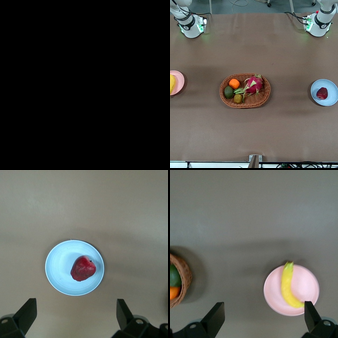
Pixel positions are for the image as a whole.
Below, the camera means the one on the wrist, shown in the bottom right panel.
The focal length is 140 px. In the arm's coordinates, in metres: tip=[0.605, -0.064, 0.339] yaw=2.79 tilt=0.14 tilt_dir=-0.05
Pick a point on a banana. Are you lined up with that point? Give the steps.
Banana: at (287, 285)
Going straight down, the gripper lands at: (282, 255)
Gap right in the image ≈ 0.021 m
Gap up in the image ≈ -0.102 m
Image right, in the arm's axes = (cos(yaw), sin(yaw)) = (cos(2.79), sin(2.79)) = (-0.939, 0.344)
Image up, in the arm's axes = (-sin(yaw), cos(yaw)) = (-0.344, -0.939)
Move = gap right * image right + gap up * image up = 0.021 * (-0.939, 0.344) + (-0.102) * (-0.344, -0.939) = (0.015, 0.103) m
Target = tip + move = (0.605, -0.064) + (0.015, 0.103) = (0.620, 0.039) m
Distance to move = sqrt(0.015^2 + 0.103^2) = 0.104 m
Lined up (within 0.02 m)? 0.104 >= 0.02, so no
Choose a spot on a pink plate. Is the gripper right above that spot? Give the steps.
Pink plate: at (307, 282)
Going straight down, the gripper lands at: (282, 255)
Gap right in the image ≈ 0.094 m
Gap up in the image ≈ -0.097 m
Image right, in the arm's axes = (cos(yaw), sin(yaw)) = (cos(2.79), sin(2.79)) = (-0.939, 0.344)
Image up, in the arm's axes = (-sin(yaw), cos(yaw)) = (-0.344, -0.939)
Move = gap right * image right + gap up * image up = 0.094 * (-0.939, 0.344) + (-0.097) * (-0.344, -0.939) = (-0.055, 0.123) m
Target = tip + move = (0.605, -0.064) + (-0.055, 0.123) = (0.550, 0.059) m
Distance to move = sqrt((-0.055)^2 + 0.123^2) = 0.135 m
Lined up (within 0.02 m)? 0.135 >= 0.02, so no
